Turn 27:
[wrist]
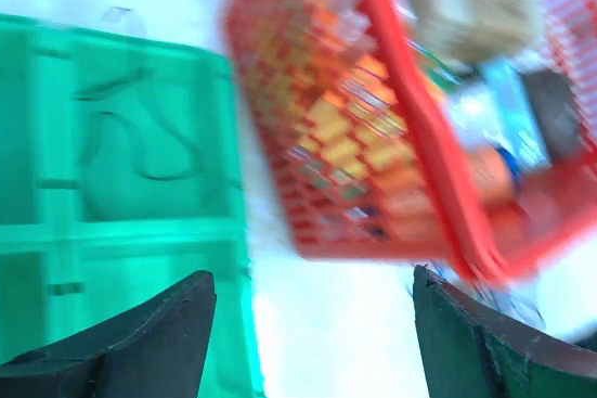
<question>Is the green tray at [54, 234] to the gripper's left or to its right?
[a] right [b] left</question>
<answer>b</answer>
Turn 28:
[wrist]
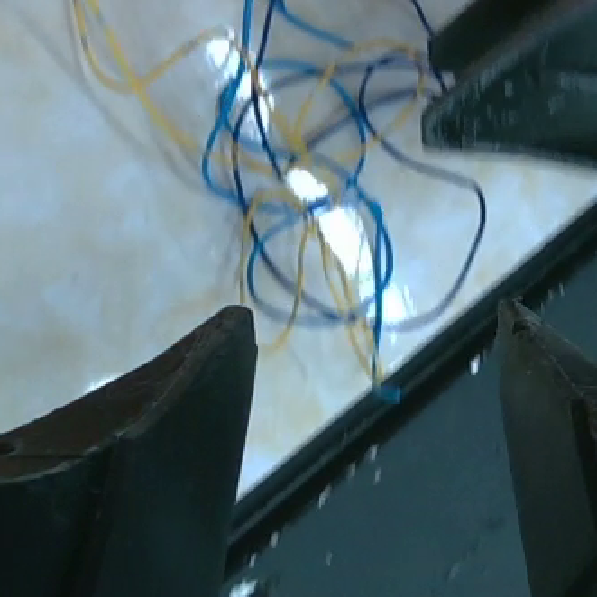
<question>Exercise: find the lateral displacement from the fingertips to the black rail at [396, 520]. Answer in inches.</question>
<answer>0.4 inches right.</answer>
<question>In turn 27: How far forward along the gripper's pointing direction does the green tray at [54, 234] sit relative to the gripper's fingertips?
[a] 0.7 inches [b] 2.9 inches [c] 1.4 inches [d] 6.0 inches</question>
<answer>b</answer>
